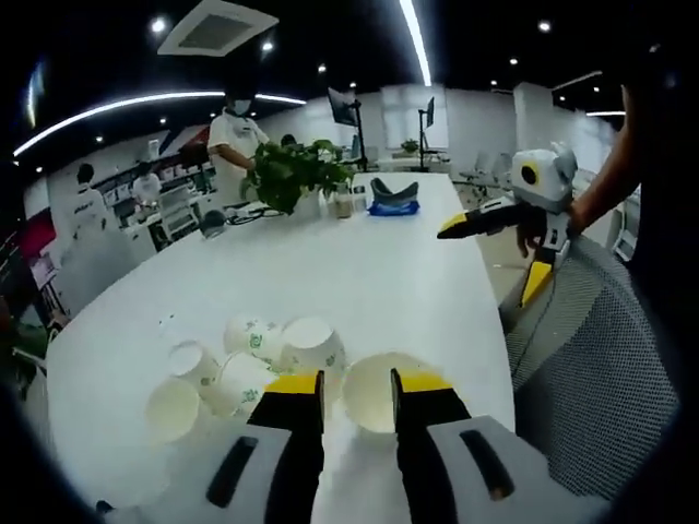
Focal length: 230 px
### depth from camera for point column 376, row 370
It's 17.2 centimeters away.

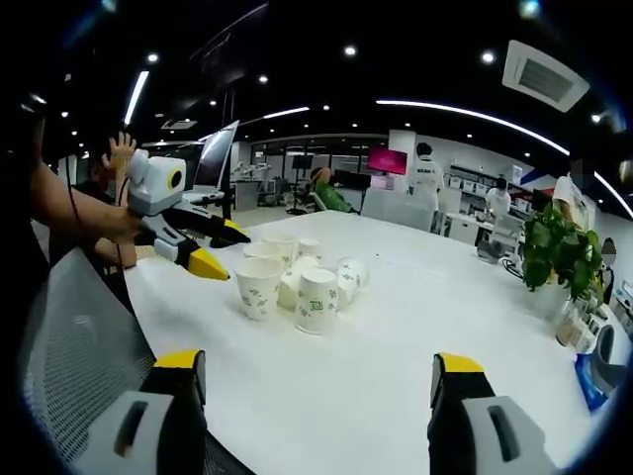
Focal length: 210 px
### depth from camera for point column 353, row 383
It's 21.6 centimeters away.

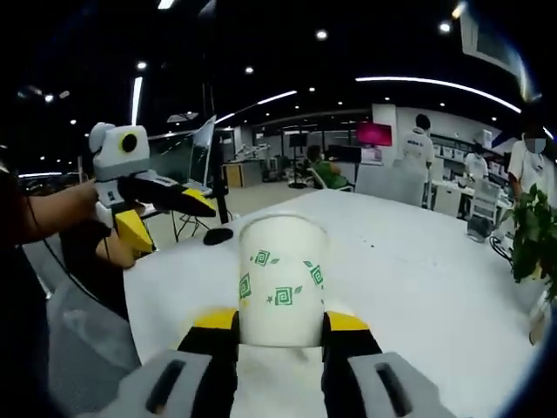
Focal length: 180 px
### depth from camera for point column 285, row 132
It's 509.4 centimeters away.

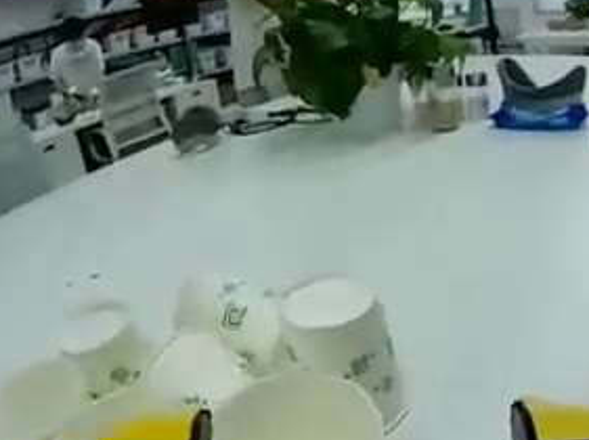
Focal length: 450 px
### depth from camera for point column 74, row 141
It's 256.5 centimeters away.

